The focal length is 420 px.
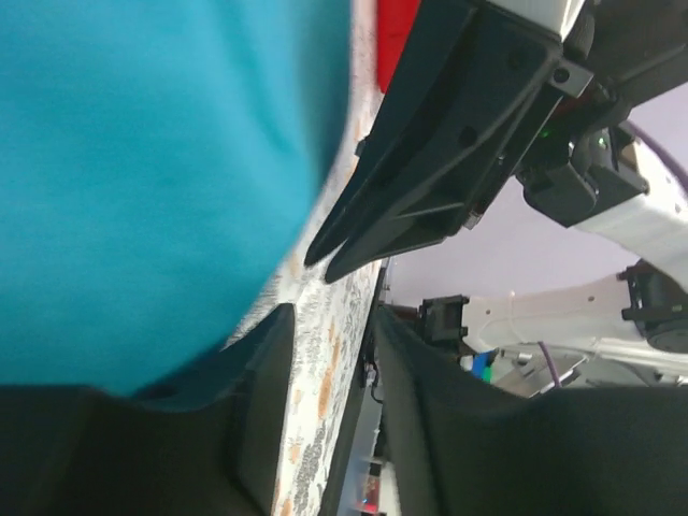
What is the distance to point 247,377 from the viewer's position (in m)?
0.083

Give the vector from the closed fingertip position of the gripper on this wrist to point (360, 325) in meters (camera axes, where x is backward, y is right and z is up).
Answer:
(-0.370, 0.032, -0.060)

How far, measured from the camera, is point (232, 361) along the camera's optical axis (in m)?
0.092

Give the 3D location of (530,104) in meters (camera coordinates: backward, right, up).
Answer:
(-0.168, 0.078, 0.063)

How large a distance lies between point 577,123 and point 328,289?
19.8 cm

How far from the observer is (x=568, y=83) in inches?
6.63

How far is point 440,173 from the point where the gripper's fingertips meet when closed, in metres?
0.071

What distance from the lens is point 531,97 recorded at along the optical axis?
0.533ft

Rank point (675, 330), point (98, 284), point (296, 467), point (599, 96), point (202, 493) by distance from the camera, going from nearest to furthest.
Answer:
point (202, 493) → point (98, 284) → point (599, 96) → point (296, 467) → point (675, 330)

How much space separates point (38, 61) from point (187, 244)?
0.189 ft

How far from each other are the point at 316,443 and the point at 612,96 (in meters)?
0.315

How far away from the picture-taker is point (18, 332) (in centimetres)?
7.4

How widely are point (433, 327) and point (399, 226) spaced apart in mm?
433

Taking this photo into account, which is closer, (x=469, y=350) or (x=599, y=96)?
(x=599, y=96)

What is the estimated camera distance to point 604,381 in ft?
2.952

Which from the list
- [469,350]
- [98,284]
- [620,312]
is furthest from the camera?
[469,350]

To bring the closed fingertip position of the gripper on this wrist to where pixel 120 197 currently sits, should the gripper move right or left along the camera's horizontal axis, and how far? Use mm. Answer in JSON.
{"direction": "left", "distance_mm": 46}

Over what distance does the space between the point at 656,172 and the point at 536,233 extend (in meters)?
0.522

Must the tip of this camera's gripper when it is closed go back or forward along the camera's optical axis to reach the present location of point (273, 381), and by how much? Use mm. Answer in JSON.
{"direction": "back", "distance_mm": 38}

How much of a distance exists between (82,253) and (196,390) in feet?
0.123

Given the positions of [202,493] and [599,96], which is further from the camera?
[599,96]

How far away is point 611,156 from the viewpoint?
274 millimetres

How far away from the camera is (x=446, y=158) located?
0.550 feet

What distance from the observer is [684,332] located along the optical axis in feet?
1.294

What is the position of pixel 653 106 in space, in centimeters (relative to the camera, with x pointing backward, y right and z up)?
(-65.1, 49.6, 24.2)

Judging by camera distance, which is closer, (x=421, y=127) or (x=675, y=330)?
(x=421, y=127)

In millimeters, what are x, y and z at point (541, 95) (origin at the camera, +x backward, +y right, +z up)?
(-174, 86, 70)
